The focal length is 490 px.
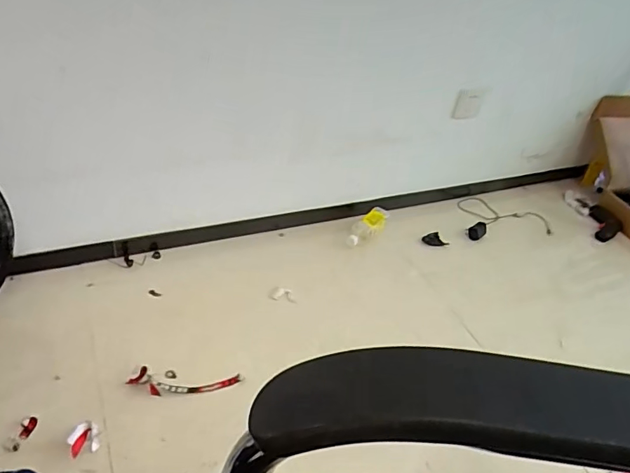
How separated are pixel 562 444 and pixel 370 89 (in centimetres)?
104.4

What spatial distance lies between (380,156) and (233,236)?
45.8 centimetres

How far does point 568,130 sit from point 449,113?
0.503 m

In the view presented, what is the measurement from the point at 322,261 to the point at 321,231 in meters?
0.137

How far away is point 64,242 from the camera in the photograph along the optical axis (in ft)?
3.505

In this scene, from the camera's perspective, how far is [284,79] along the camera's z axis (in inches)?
39.60

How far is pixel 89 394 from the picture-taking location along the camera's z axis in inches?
35.41

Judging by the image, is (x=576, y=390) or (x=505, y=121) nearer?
(x=576, y=390)

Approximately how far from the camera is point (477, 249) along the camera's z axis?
1.417m

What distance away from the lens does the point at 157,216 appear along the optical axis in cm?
114.0

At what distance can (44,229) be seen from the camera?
1035mm

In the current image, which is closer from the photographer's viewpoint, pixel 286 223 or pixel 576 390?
pixel 576 390

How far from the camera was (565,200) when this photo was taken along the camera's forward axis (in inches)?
65.11

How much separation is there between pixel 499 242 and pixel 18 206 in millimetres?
1246

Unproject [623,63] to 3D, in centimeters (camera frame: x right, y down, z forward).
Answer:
(93.8, -52.4, 148.1)

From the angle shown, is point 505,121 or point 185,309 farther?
point 505,121

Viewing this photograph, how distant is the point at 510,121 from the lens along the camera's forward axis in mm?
1429

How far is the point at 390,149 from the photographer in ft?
4.398

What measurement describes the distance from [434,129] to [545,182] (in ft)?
1.899

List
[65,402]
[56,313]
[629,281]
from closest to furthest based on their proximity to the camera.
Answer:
[65,402], [56,313], [629,281]

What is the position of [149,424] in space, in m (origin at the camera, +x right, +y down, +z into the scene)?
(-0.293, 0.332, 0.863)

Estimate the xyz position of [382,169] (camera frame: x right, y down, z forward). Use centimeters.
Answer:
(18.8, -18.8, 137.1)

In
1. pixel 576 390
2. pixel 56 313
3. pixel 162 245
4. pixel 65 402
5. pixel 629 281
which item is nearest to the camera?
pixel 576 390
